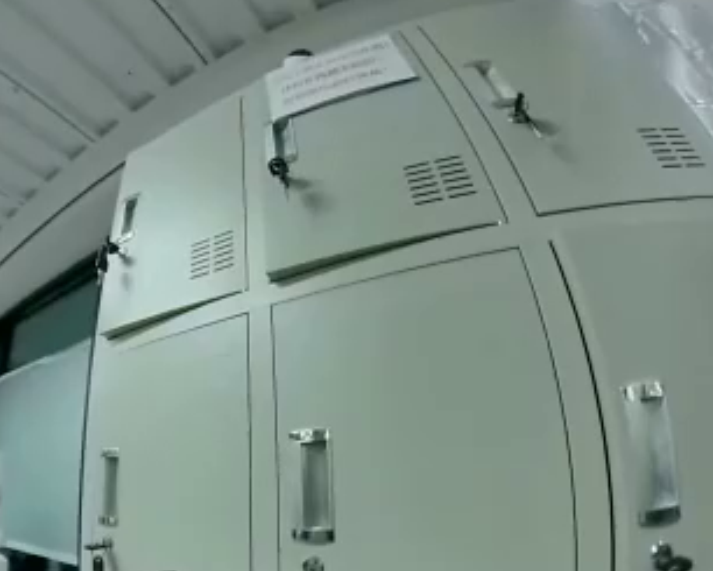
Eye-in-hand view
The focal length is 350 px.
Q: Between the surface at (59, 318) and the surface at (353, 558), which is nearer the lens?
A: The surface at (353, 558)
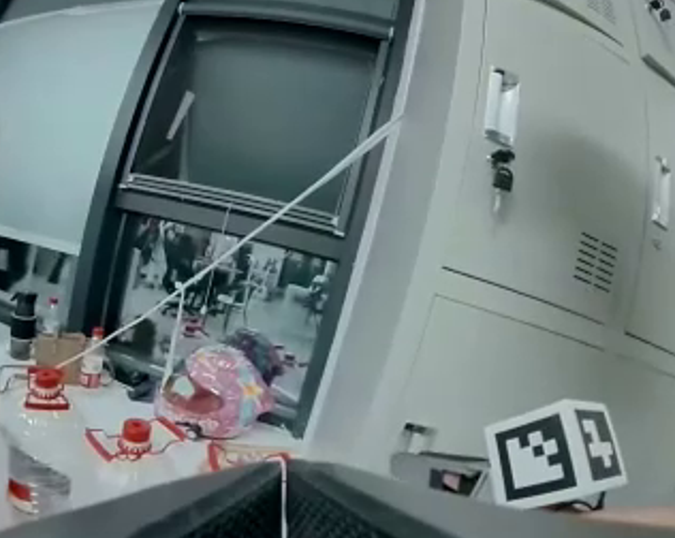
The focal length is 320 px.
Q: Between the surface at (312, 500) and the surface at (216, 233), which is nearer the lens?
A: The surface at (312, 500)
